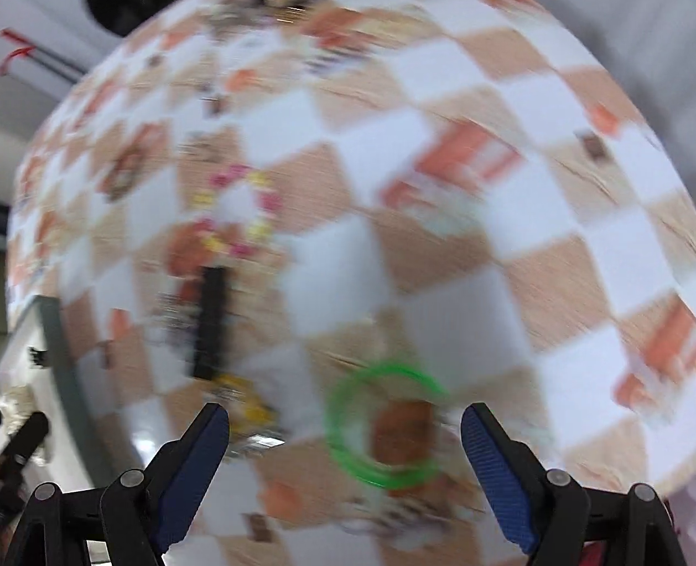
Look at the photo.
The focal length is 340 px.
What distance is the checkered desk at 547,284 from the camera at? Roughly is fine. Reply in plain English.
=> About 187 millimetres from the camera.
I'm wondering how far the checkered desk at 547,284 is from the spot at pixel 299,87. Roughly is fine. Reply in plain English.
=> That's roughly 239 millimetres.
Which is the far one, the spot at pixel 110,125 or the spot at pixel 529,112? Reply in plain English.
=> Looks like the spot at pixel 110,125.
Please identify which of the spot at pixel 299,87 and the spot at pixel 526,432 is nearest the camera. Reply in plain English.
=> The closer one is the spot at pixel 526,432.
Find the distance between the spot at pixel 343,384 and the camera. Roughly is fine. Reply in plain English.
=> About 206 millimetres from the camera.
